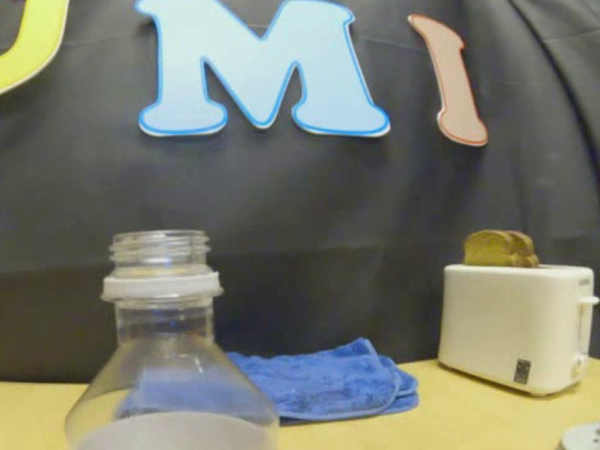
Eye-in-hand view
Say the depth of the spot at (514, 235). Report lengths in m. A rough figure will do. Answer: Close to 0.52 m.
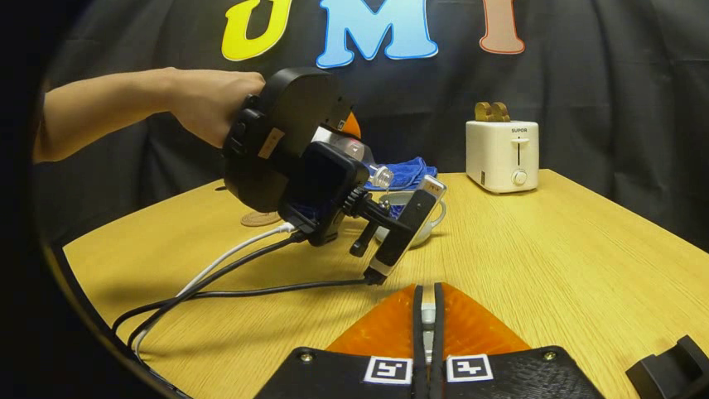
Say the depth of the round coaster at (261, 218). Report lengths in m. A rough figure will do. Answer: Close to 0.49 m.
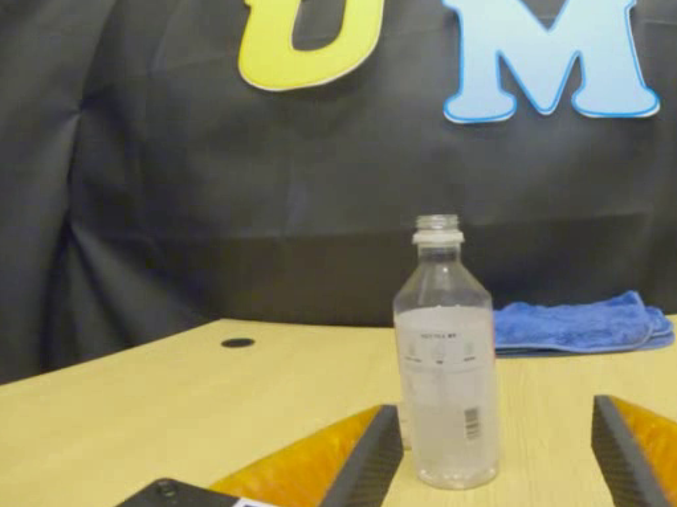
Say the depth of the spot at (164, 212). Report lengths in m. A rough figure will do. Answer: Close to 0.87 m.
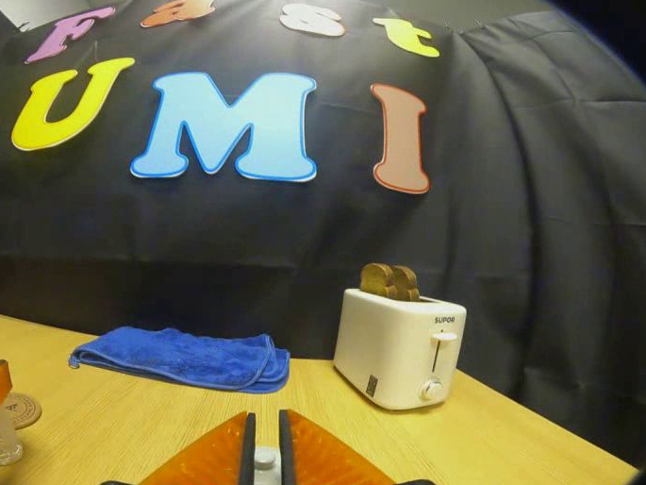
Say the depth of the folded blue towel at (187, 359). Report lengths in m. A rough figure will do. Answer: Close to 0.37 m.
